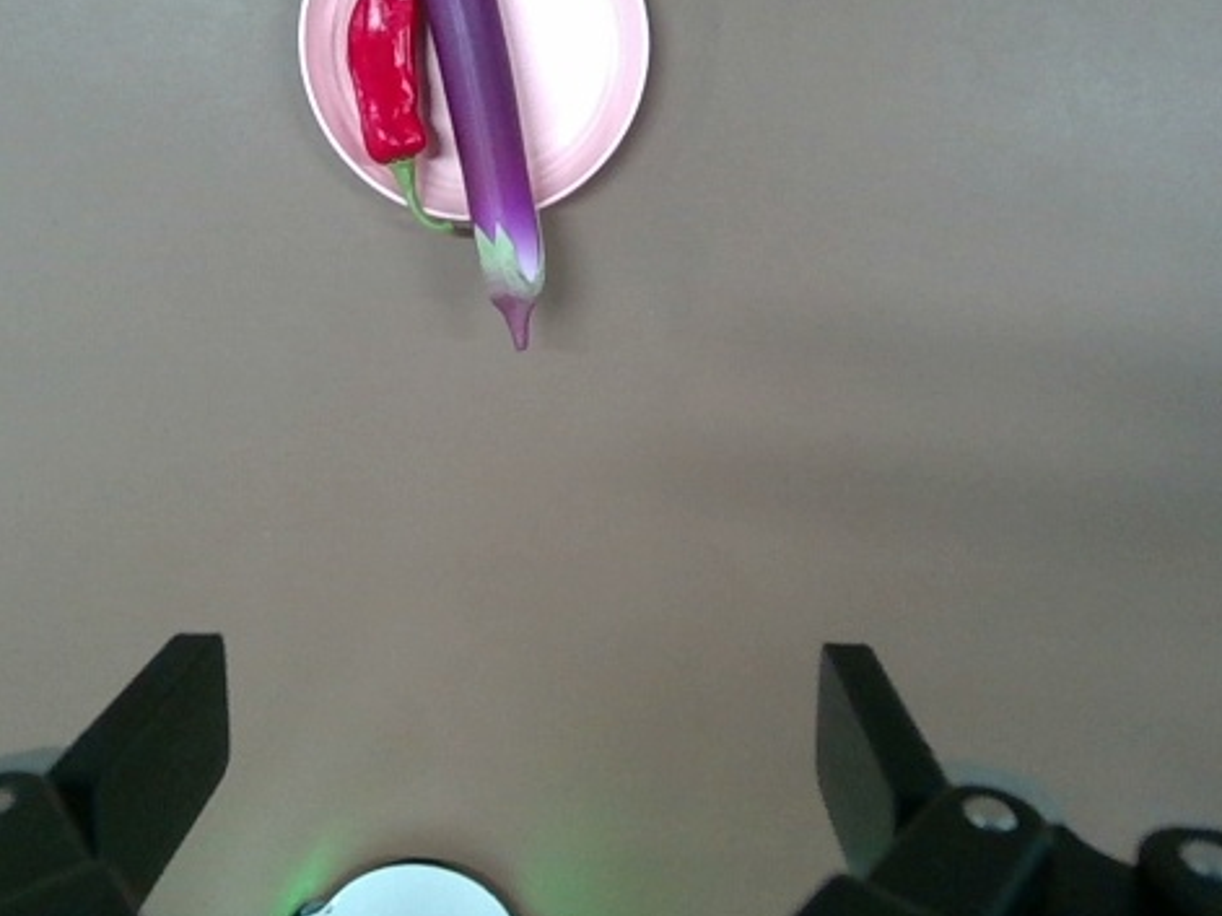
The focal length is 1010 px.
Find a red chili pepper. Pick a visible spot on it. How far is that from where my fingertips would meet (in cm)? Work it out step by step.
Where the fingertips would meet: at (523, 702), depth ≈ 16.4 cm
Red chili pepper: at (385, 27), depth ≈ 55.4 cm
Ahead = object depth - fingertip depth = 55.4 - 16.4 = 39.0 cm
Right of the fingertips ≈ -10.1 cm
Down from the fingertips ≈ -22.5 cm
Total distance = sqrt(ahead^2 + right^2 + down^2) = sqrt(39.0^2 + (-10.1)^2 + (-22.5)^2) = 46.1 cm
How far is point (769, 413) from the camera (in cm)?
63.4
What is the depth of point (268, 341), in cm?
62.6
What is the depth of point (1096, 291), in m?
0.62
